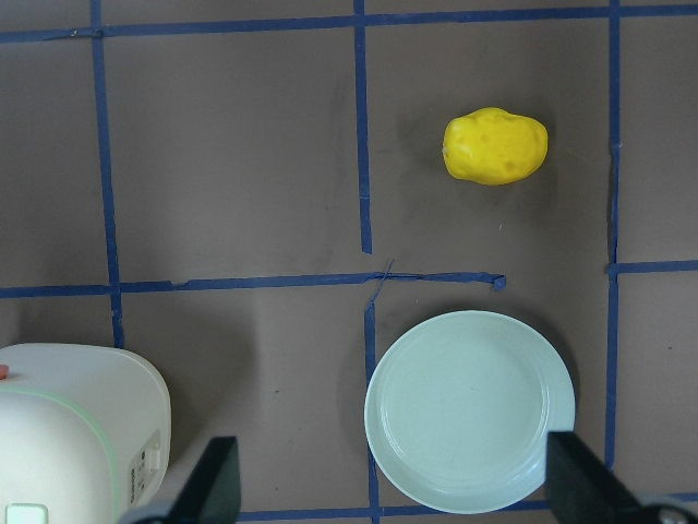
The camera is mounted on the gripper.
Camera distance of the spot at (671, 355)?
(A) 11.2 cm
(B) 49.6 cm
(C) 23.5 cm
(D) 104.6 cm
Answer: B
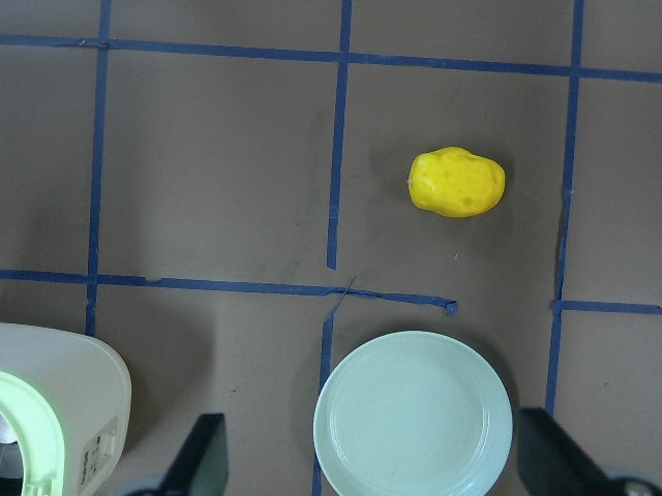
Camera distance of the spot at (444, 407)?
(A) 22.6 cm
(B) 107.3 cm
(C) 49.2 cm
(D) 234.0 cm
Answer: C
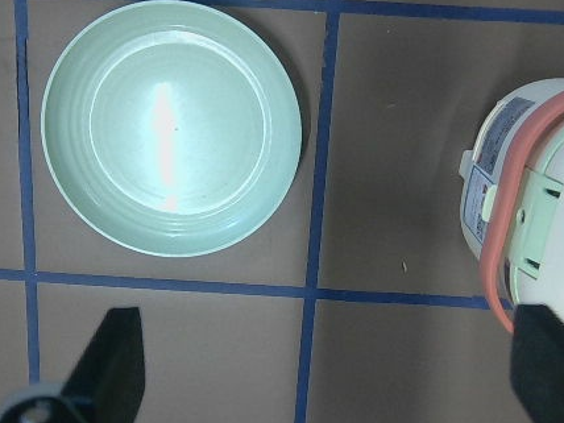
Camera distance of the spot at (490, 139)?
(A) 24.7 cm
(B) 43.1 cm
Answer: B
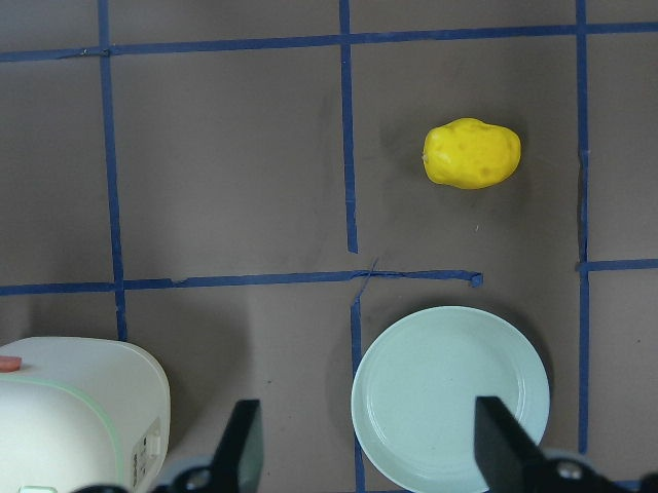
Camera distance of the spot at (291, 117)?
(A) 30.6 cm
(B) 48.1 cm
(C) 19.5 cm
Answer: B
